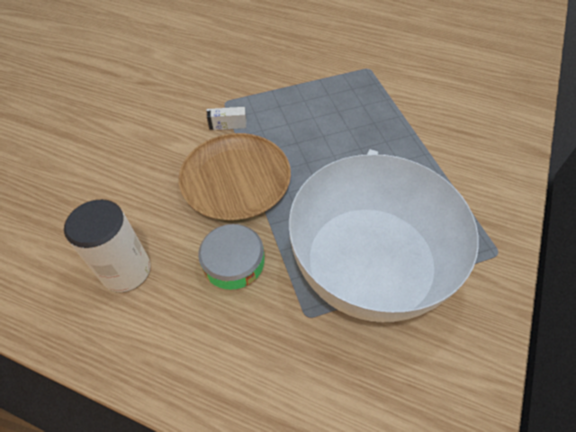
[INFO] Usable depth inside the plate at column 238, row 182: 0.5 in
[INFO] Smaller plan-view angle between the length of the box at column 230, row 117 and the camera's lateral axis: 4 deg
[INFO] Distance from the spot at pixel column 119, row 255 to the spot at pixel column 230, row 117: 12.2 in
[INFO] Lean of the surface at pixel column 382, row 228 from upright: 90 deg
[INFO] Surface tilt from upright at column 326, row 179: 9 deg
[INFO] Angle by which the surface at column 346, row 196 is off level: 66 deg
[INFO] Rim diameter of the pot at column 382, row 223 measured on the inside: 8.5 in
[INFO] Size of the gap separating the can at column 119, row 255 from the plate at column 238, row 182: 3.5 in
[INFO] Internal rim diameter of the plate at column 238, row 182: 6.4 in
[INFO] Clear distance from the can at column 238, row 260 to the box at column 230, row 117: 8.3 in
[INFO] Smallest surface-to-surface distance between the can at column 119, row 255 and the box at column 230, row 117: 9.5 in
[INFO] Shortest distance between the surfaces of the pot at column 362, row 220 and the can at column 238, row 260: 1.8 in
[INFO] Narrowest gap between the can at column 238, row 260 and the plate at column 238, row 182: 0.6 in
